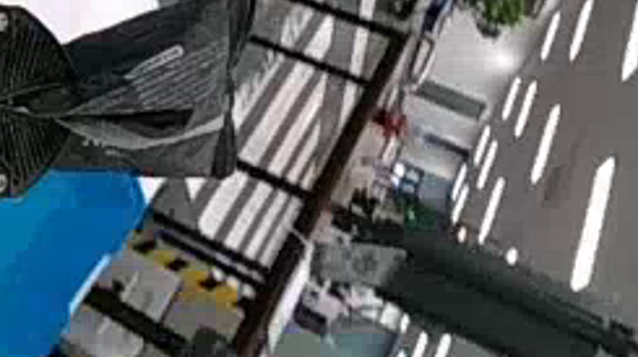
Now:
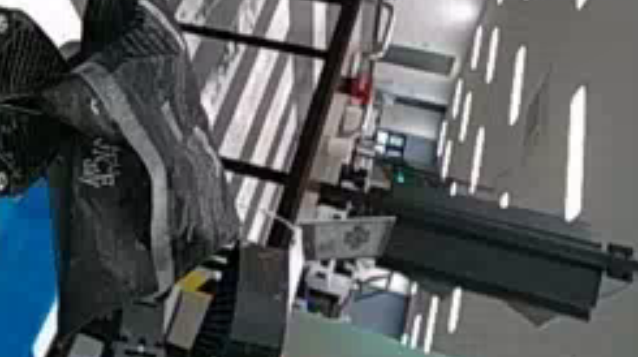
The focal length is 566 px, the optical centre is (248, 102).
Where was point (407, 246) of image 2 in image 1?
[409, 282]
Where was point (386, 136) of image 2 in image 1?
[404, 170]
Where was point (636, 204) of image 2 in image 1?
out of view
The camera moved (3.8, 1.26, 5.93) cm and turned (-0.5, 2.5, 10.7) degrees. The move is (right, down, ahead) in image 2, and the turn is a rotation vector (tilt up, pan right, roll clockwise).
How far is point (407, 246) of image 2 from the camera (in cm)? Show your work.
Same point in image 1: (409, 282)
Lens distortion: small
With the camera's turn undone = (409, 282) rotated by (0.5, -2.5, -10.7) degrees = (412, 244)
Disparity in x = 412 - 407 = 5 px, too small to triangulate
Estimated depth ≈ 177.1 cm
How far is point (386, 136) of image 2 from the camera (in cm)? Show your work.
Same point in image 1: (404, 170)
Lens distortion: small
With the camera's turn undone = (404, 170) rotated by (0.5, -2.5, -10.7) degrees = (387, 137)
Disparity in x = 387 - 386 = 1 px, too small to triangulate
Estimated depth ≈ 911.2 cm
